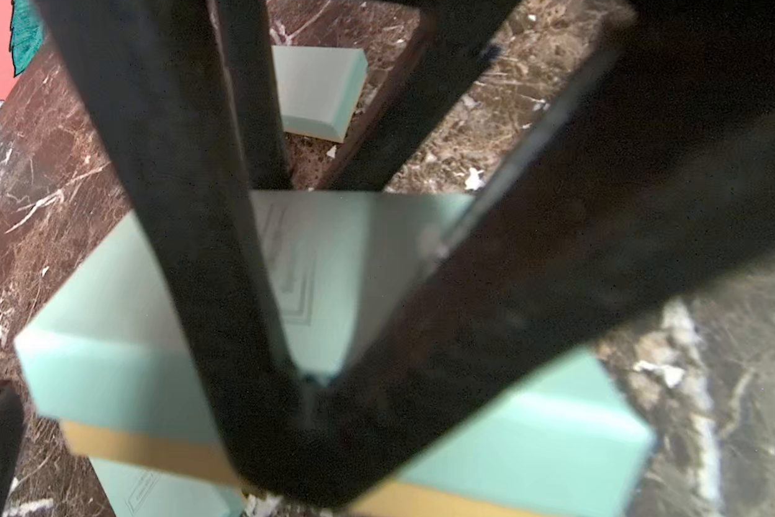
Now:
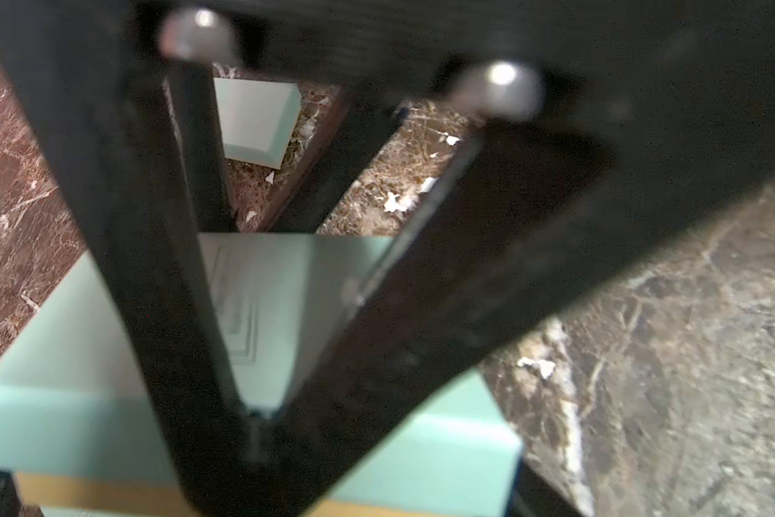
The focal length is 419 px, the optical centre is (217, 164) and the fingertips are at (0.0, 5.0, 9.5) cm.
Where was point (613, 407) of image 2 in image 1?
[765, 427]
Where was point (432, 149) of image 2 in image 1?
[525, 119]
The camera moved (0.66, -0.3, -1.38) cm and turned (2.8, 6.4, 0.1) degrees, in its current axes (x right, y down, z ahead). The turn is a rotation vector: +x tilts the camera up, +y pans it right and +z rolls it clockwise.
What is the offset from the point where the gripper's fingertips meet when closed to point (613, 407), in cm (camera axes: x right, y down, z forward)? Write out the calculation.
Same point in image 1: (765, 427)
Lens distortion: small
With the camera's turn undone = (765, 427) rotated by (-2.8, -6.4, -0.1) degrees = (668, 420)
Disparity in x = 668 - 613 = 55 px
Pixels from centre = 668 - 217 = 451 px
Depth = (focal length * move right - pixels from centre * move ahead) / disparity = (419 * 0.66 - 451 * (-1.38)) / 55 = (276.54 - (-622.38)) / 55 = 898.92 / 55 = 16.3 cm
Right of the camera ~ 15.5 cm
Down from the camera ~ 8.9 cm
From the fingertips = (right, down, depth) - fingertips = (15.5, 8.9, 16.3) - (0.0, 5.0, 9.5) = (15.5, 3.9, 6.8) cm
Between the fingers? no
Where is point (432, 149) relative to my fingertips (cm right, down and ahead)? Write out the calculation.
Same point in image 1: (525, 119)
Lens distortion: small
With the camera's turn undone = (525, 119) rotated by (-2.8, -6.4, -0.1) degrees = (457, 142)
Disparity in x = 457 - 432 = 25 px
Pixels from centre = 457 - 217 = 240 px
Depth = (focal length * move right - pixels from centre * move ahead) / disparity = (419 * 0.66 - 240 * (-1.38)) / 25 = (276.54 - (-331.2)) / 25 = 607.74 / 25 = 24.3 cm
Right of the camera = (x - centre x) * depth / focal length = (432 - 217) * 24.3 / 419 = 12.5 cm
Down from the camera = (y - centre y) * depth / focal length = (149 - 164) * 24.3 / 419 = -0.9 cm
From the fingertips = (right, down, depth) - fingertips = (12.5, -0.9, 24.3) - (0.0, 5.0, 9.5) = (12.5, -5.9, 14.8) cm
Between the fingers? no
